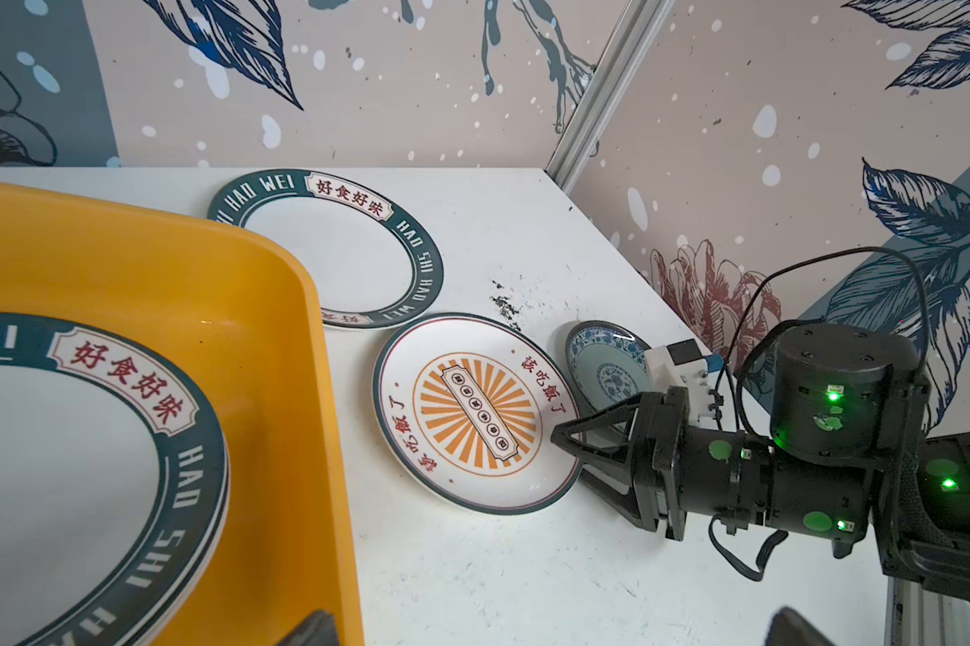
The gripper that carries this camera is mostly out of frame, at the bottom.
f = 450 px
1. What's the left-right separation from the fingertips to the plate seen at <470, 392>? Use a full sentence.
To line the gripper up with the plate seen at <470, 392>, it needs to move 6.2 centimetres to the left.
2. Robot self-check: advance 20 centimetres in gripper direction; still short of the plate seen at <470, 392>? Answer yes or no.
yes
